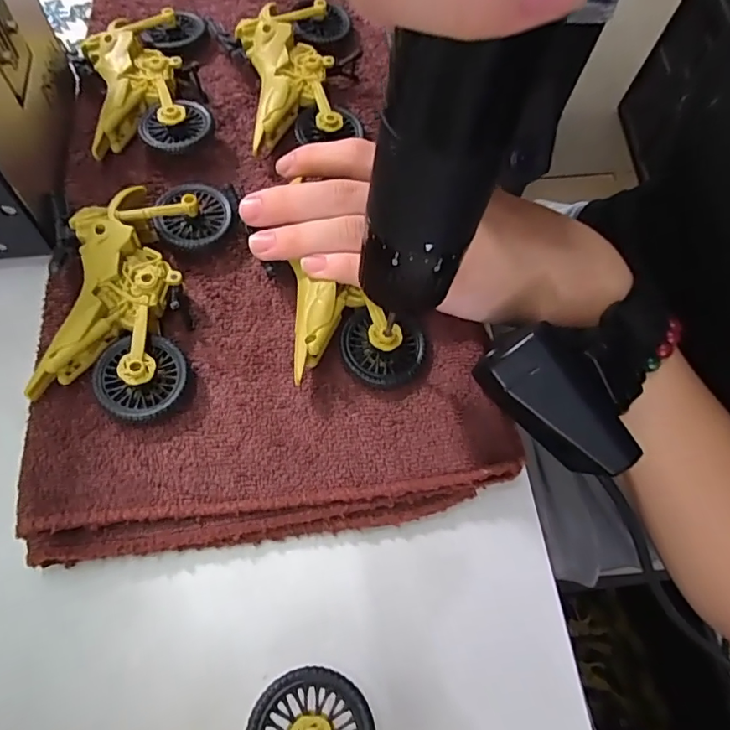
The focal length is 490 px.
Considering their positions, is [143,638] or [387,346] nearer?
[143,638]

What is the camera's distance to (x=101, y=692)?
15.8cm

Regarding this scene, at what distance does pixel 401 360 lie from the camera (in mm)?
220

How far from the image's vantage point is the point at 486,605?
18.4 centimetres

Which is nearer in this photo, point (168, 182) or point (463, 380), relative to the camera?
point (463, 380)

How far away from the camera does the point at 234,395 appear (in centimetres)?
20.8

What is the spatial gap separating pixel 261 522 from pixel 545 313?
0.153 metres

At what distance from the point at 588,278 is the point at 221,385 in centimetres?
16.8

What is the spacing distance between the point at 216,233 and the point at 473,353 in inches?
5.20

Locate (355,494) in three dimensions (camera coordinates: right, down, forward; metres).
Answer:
(-0.004, 0.051, 0.190)

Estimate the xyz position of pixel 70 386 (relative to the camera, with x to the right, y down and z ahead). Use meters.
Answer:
(-0.124, 0.009, 0.201)

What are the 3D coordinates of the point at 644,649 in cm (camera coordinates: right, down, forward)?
(44.0, 45.1, 77.0)

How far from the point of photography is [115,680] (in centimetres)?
16.1

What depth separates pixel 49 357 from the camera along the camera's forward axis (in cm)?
18.9

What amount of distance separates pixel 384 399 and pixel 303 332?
45 mm

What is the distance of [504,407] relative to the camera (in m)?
0.214

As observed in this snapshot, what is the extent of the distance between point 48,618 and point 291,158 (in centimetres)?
22.1

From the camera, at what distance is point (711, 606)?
247mm

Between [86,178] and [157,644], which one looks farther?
[86,178]

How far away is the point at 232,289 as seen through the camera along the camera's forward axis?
23.3cm

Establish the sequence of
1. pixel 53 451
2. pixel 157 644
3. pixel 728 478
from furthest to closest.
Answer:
pixel 728 478, pixel 53 451, pixel 157 644

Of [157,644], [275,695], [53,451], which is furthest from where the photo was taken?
[53,451]
